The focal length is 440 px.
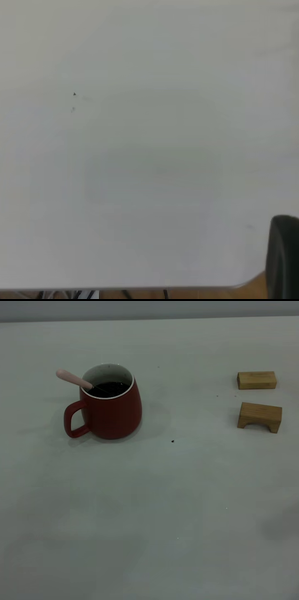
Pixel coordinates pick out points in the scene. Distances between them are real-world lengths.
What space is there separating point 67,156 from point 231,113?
20.1 centimetres

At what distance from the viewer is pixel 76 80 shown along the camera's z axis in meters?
0.559

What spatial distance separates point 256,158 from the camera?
502 millimetres

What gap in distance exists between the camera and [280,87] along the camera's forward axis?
1.772 ft

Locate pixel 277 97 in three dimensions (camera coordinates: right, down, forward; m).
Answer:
(0.156, -0.064, 0.534)

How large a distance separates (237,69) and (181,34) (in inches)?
3.61

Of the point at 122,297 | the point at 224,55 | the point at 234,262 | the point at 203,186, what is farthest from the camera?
the point at 122,297

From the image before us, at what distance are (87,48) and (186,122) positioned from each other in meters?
0.170

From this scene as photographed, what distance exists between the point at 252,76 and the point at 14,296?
1048mm

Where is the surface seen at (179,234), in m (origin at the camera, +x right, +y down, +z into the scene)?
(0.032, 0.091, 0.470)

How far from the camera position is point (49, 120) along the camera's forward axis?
53.6 cm

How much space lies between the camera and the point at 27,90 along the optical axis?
556mm

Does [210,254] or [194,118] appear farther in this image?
[194,118]

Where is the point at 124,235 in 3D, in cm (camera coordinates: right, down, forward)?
(-2.7, 9.3, 47.3)

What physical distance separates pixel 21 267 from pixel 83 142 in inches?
6.02

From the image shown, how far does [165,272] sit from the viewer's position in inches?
17.91

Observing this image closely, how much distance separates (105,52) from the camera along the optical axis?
0.575 metres

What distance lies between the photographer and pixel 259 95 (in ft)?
1.762

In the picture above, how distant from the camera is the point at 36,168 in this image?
510 mm

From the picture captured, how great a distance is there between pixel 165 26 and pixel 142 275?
0.324m

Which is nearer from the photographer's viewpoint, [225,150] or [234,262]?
[234,262]

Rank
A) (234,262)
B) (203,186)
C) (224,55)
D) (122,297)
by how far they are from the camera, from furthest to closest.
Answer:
1. (122,297)
2. (224,55)
3. (203,186)
4. (234,262)

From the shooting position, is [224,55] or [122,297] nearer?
[224,55]
